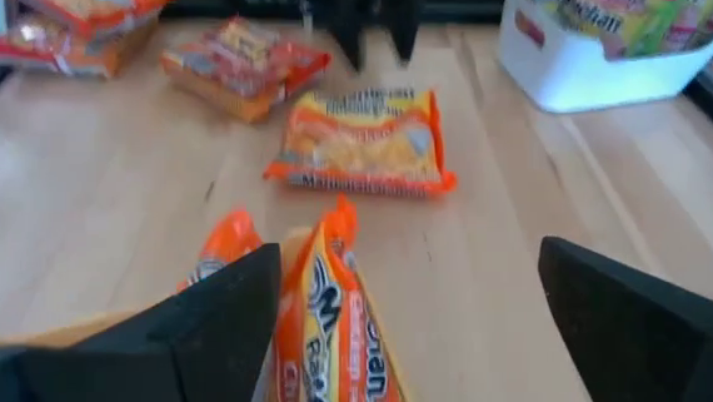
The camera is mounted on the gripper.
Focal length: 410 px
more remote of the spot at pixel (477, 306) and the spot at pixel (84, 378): The spot at pixel (477, 306).
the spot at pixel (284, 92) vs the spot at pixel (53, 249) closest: The spot at pixel (53, 249).
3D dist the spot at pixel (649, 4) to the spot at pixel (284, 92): 32.7cm.
